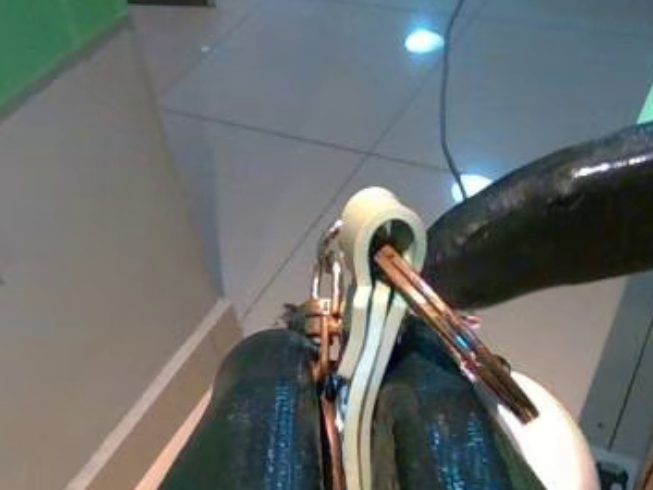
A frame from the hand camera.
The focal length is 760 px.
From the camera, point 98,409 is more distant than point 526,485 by 80.3 centimetres.
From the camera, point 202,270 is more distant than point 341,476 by 90.8 centimetres.
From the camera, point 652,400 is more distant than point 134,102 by 16.4 centimetres.
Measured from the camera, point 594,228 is 13.0 centimetres away.
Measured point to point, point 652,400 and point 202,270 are 59.8 centimetres apart.
